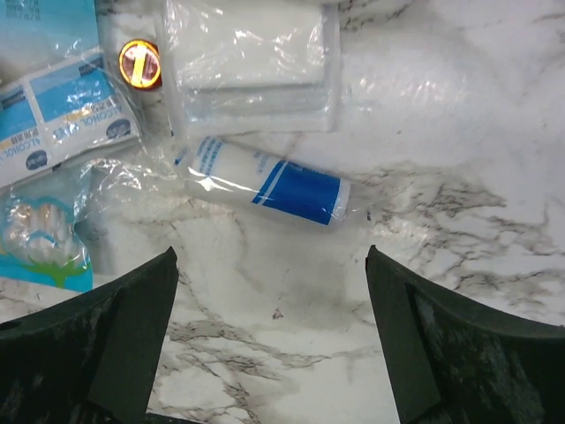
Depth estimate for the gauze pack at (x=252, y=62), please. about 171 millimetres
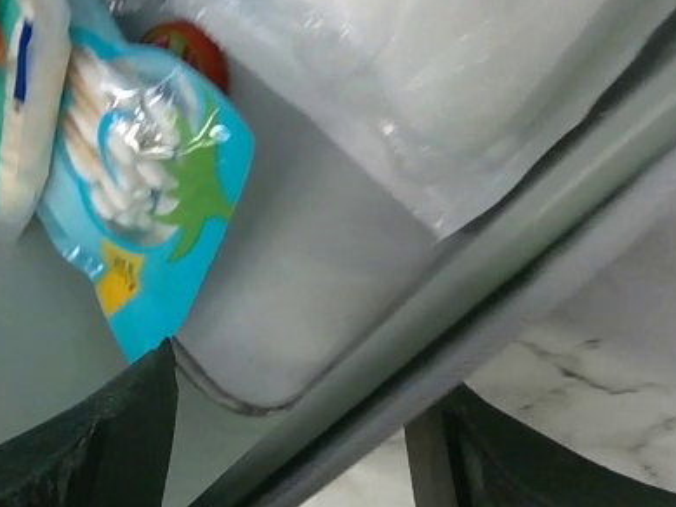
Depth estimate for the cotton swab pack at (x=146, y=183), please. about 161 millimetres
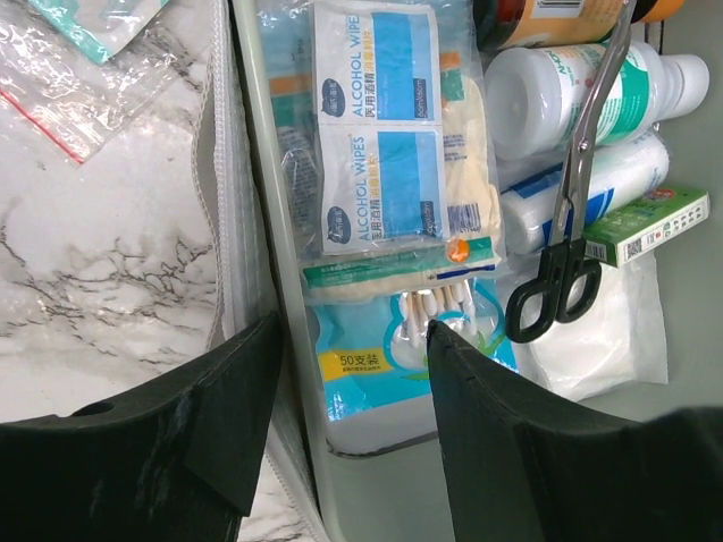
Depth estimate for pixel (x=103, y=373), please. about 197 millimetres
